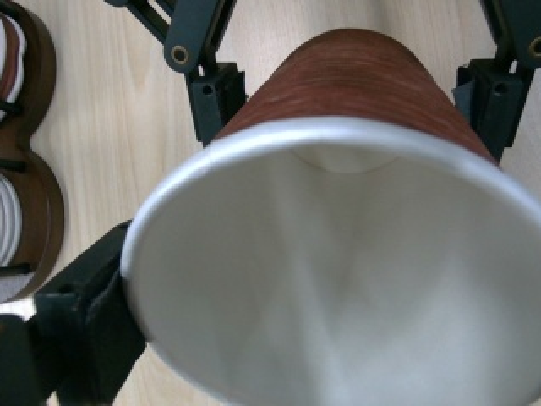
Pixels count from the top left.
range to point (332, 315) = 91 mm
camera range to point (61, 159) = 247 mm
point (22, 222) distance from viewpoint = 238 mm
camera-to-point (345, 379) distance = 82 mm
point (381, 313) to point (332, 315) straight line = 12 mm
point (472, 176) range from camera = 40 mm
point (381, 313) distance from lens = 88 mm
